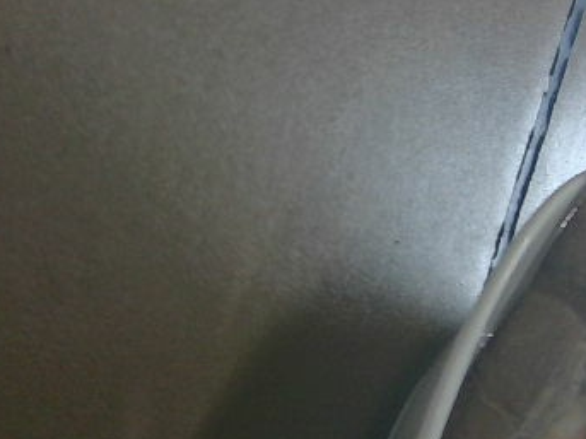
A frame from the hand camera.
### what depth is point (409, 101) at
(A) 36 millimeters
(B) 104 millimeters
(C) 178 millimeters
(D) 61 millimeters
(C)

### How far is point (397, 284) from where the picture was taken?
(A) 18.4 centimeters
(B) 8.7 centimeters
(A)

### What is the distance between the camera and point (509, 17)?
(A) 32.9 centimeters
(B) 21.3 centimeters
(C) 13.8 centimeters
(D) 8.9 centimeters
(B)

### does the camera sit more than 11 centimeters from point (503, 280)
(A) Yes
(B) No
(A)

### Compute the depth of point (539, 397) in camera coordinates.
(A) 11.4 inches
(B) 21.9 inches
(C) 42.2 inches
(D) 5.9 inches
(D)

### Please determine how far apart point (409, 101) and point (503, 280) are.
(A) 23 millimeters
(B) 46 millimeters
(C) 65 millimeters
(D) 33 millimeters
(B)

